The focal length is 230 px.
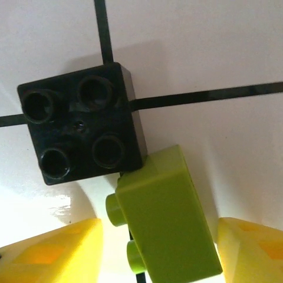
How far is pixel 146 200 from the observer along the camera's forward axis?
0.07 metres

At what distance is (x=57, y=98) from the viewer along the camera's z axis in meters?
0.07

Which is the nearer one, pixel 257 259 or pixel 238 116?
pixel 257 259

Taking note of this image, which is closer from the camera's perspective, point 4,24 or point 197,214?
point 197,214

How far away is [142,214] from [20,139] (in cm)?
5.6

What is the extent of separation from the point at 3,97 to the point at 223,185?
0.288 feet

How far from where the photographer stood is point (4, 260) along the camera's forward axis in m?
0.06

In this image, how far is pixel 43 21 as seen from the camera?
0.270 feet

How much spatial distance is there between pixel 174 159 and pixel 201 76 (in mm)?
32

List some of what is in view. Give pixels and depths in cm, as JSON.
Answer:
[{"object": "black square brick", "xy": [81, 132], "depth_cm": 7.3}, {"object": "small lime green brick", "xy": [164, 230], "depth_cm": 6.6}]

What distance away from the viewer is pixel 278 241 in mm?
67

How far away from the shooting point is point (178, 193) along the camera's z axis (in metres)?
0.06

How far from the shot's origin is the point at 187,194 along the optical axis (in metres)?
0.06

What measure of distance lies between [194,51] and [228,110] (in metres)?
0.02

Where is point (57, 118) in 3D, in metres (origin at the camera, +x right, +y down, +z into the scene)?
(-0.026, -0.007, 0.072)

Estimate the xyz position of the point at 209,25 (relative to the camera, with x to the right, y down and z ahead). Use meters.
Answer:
(0.023, -0.039, 0.077)

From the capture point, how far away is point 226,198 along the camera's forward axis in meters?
0.09
